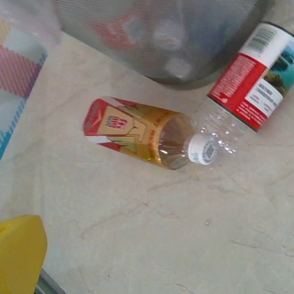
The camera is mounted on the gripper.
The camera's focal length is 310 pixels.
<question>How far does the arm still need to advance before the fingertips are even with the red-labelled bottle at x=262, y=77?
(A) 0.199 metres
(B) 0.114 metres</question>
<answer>(A)</answer>
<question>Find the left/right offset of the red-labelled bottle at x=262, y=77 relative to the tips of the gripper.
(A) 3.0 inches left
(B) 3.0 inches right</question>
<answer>(B)</answer>
